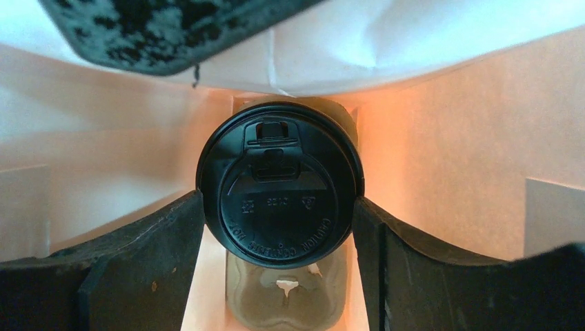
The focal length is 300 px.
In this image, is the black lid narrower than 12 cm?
yes
